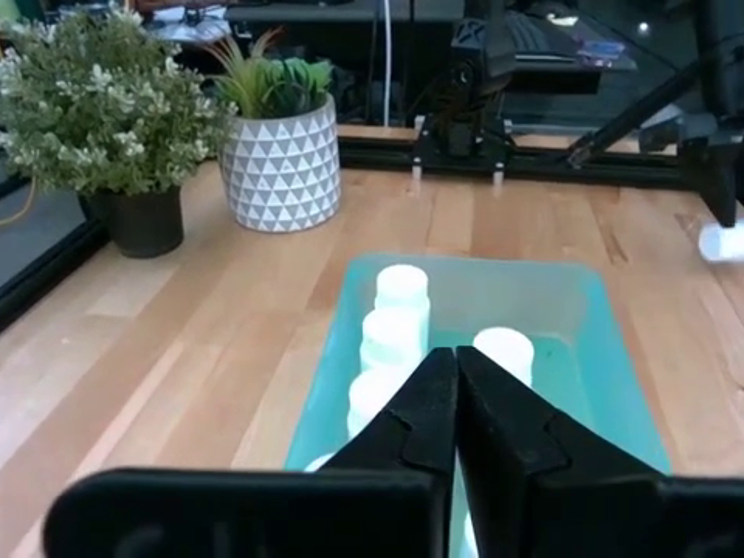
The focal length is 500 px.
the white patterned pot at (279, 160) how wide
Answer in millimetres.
Probably around 125 mm.
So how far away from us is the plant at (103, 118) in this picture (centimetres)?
About 39.2 cm.
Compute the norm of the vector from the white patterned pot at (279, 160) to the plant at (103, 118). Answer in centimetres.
About 16.2 cm apart.
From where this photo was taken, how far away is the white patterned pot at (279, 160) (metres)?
0.507 m from the camera.
